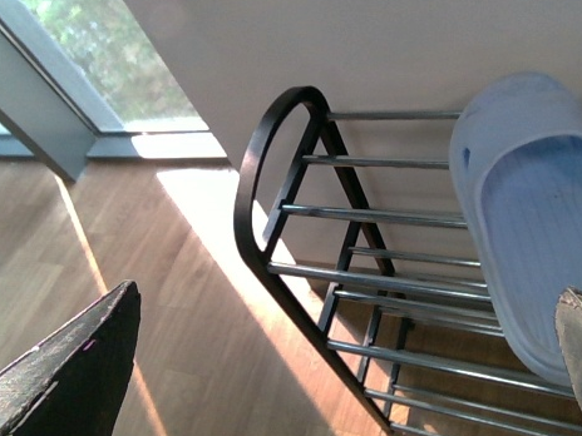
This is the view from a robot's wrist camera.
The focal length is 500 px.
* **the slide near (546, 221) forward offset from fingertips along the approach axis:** 0.19 metres.
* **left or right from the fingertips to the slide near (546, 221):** Right.
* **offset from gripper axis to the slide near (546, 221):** Right: 0.14 metres, then down: 0.11 metres.
